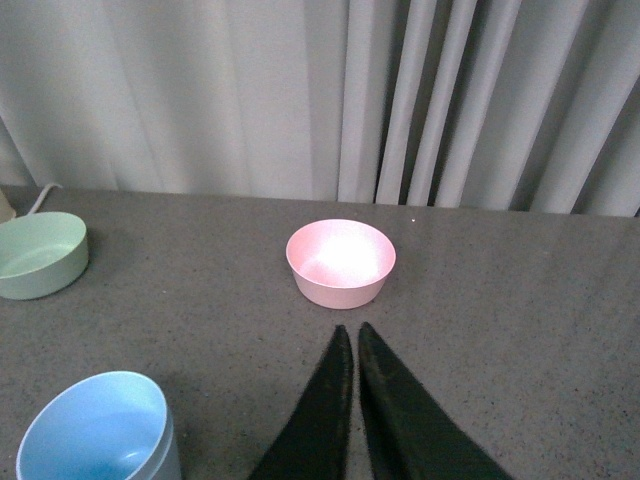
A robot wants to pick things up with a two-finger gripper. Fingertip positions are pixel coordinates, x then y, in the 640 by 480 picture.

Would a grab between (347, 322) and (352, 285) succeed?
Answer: Yes

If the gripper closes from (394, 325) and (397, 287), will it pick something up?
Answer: No

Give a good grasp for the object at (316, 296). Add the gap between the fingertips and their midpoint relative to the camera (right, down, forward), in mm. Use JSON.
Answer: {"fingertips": [[358, 282], [370, 317]], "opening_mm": 53, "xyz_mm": [46, 56, 415]}

